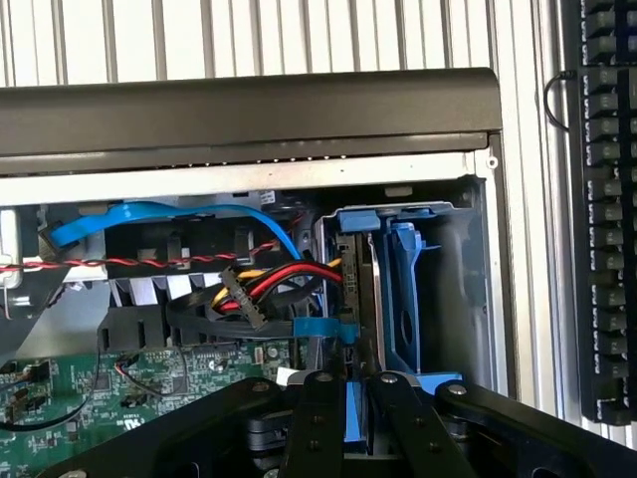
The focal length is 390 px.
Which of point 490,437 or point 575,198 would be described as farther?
point 575,198

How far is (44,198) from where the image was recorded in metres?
0.151

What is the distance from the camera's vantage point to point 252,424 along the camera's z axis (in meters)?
0.096

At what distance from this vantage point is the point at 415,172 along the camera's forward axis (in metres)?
0.159

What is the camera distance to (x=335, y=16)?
1.102 feet

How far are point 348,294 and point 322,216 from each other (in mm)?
36

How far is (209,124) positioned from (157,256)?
9.8 cm

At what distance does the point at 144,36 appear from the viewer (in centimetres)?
32.4

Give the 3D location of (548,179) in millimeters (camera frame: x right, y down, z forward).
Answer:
(205, -56, 345)

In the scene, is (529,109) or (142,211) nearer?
(142,211)

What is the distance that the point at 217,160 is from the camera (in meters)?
0.154

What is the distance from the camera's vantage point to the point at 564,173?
34.3 centimetres

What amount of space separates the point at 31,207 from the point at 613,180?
386 mm

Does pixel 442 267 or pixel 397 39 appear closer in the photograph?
pixel 442 267

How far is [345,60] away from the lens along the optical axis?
1.100 ft

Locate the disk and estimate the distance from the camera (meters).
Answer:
(356, 299), 0.175 meters

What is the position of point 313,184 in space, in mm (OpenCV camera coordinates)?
(-2, -23, 156)

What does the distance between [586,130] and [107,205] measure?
0.356 m
